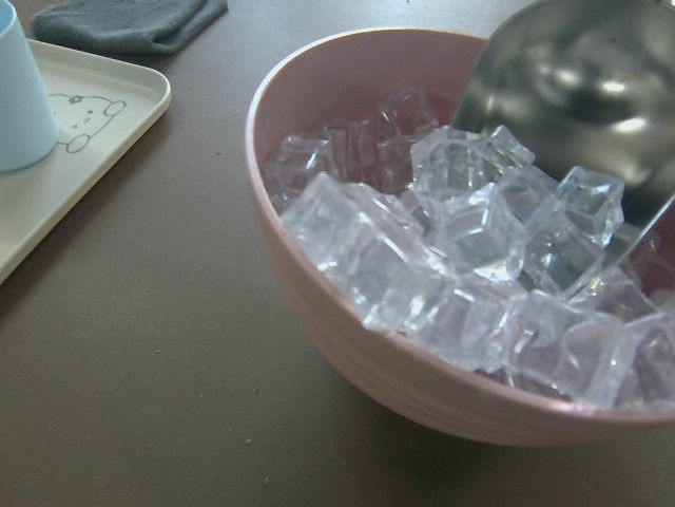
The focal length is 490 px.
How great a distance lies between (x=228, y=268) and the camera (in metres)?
0.278

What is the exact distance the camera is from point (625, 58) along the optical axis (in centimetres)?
17.8

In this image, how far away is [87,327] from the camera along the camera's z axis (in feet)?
0.838

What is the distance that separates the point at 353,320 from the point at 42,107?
0.964 feet

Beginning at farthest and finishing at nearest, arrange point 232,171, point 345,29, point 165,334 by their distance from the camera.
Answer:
point 345,29, point 232,171, point 165,334

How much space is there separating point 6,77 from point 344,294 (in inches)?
10.64

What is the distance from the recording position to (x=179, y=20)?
0.418 meters

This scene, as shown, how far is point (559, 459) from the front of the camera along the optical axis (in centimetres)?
21.7

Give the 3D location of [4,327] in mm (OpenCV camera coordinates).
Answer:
(-174, 37, 255)

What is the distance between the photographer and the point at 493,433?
13.3cm

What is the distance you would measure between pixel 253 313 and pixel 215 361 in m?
0.032

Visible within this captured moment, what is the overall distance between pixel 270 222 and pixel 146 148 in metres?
0.242

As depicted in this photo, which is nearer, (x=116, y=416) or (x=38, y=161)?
(x=116, y=416)

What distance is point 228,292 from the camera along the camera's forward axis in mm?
269

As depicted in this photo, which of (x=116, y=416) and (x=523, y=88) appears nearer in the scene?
(x=523, y=88)

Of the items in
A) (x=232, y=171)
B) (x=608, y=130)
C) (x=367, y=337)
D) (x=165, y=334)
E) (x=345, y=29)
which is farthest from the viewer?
(x=345, y=29)

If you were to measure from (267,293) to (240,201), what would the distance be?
72 millimetres

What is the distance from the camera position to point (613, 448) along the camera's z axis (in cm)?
22.0

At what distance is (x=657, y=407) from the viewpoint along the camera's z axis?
0.124m

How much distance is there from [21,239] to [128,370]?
116mm

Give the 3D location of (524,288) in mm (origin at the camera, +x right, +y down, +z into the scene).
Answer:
(59, 10, 155)

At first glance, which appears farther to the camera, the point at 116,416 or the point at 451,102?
the point at 451,102

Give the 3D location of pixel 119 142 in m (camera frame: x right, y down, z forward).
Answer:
(-0.144, -0.076, 0.324)
